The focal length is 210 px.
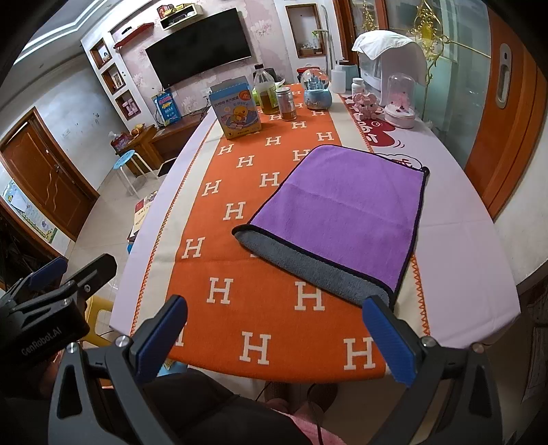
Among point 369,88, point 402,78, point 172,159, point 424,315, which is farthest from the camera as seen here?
point 172,159

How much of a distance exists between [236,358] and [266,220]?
0.248 metres

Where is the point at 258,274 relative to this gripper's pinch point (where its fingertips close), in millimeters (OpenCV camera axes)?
(-28, 27, 212)

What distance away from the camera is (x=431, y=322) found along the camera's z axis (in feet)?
0.743

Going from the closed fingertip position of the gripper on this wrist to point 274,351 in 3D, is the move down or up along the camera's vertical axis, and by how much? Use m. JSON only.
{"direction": "down", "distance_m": 0.128}

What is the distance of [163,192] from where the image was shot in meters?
0.553

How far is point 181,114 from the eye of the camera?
7.044ft

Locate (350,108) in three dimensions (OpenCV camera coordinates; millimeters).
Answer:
(269, -449, 607)

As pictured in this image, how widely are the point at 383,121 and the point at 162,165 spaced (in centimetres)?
252.7

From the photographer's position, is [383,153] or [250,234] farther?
[383,153]

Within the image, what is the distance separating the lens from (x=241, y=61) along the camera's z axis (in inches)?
64.30

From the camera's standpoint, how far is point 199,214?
45.5 centimetres

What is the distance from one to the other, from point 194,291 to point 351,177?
1.253 ft

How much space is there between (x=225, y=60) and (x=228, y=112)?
5.960ft

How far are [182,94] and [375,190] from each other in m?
2.591

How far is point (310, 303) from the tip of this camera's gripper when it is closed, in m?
0.185

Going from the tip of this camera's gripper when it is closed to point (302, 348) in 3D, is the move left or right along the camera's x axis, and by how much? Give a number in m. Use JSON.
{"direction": "right", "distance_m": 0.037}

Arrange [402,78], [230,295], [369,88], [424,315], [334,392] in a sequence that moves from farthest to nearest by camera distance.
[334,392] > [369,88] > [402,78] > [230,295] > [424,315]

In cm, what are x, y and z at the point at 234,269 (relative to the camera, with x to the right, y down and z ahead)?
(-7.0, 6.0, 35.5)

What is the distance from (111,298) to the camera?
1.310 metres

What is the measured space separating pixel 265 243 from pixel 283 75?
7.310ft

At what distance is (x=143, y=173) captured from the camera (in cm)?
223.2

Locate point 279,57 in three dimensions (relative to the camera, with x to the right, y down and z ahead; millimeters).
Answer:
(53, -1837, 1580)

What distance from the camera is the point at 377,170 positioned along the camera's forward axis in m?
0.406

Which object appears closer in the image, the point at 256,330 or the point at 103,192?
the point at 256,330

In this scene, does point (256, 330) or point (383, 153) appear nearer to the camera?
point (256, 330)

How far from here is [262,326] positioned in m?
0.290
